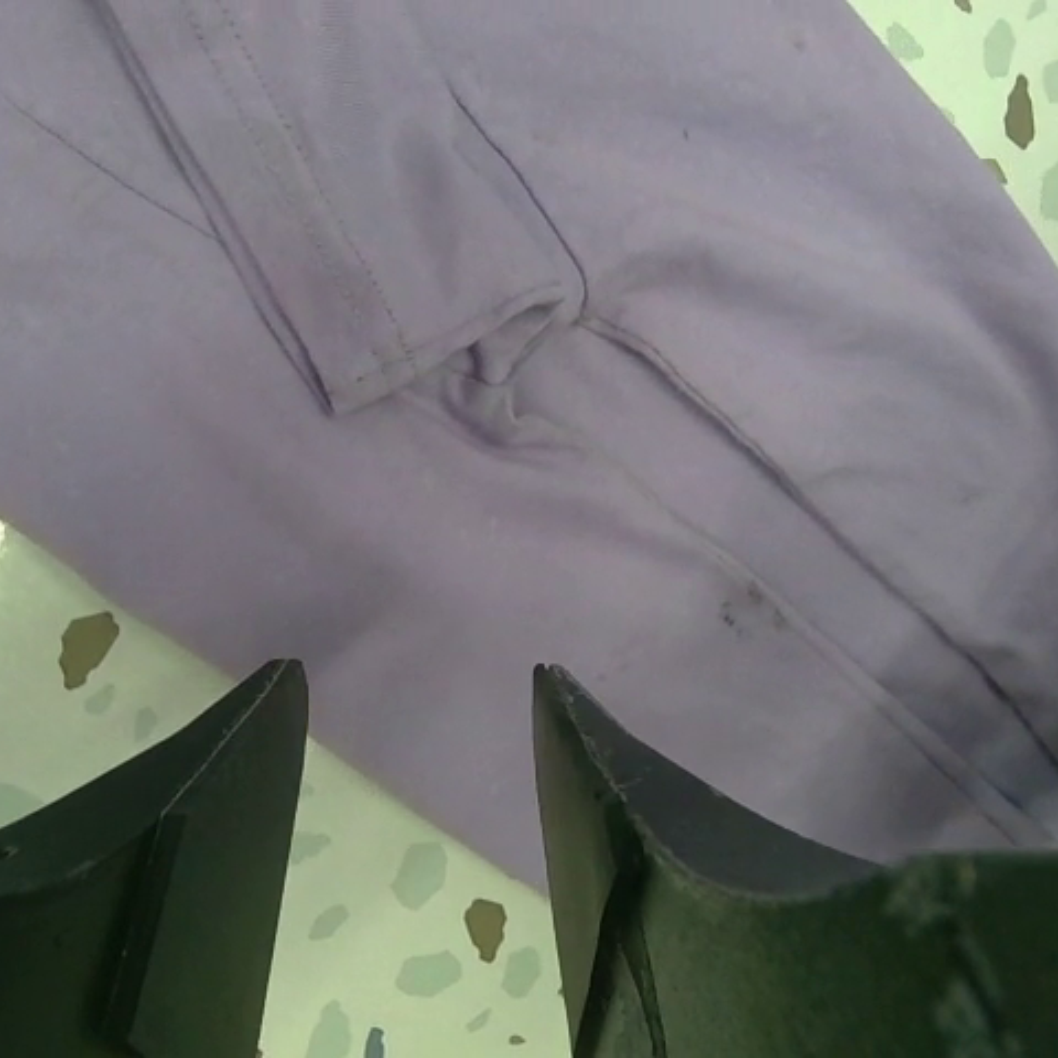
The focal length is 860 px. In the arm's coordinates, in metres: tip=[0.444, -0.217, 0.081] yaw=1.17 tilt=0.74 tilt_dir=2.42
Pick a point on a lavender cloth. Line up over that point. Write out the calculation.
Lavender cloth: pixel (428, 347)
Going straight down, the gripper lands at: (350, 595)
Gap right in the picture ≈ 0.020 m
Gap up in the picture ≈ 0.061 m
Picture right, in the arm's axes = (cos(yaw), sin(yaw)) = (cos(1.17), sin(1.17)) = (0.390, 0.921)
Picture up, in the arm's axes = (-sin(yaw), cos(yaw)) = (-0.921, 0.390)
Move = gap right × picture right + gap up × picture up = 0.020 × (0.390, 0.921) + 0.061 × (-0.921, 0.390) = (-0.048, 0.042) m
Target = tip + move = (0.444, -0.217) + (-0.048, 0.042) = (0.396, -0.175) m
Length of the move = √((-0.048)² + 0.042²) = 0.064 m
Lined up before the move (within 0.02 m)? 0.064 ≥ 0.02, so no
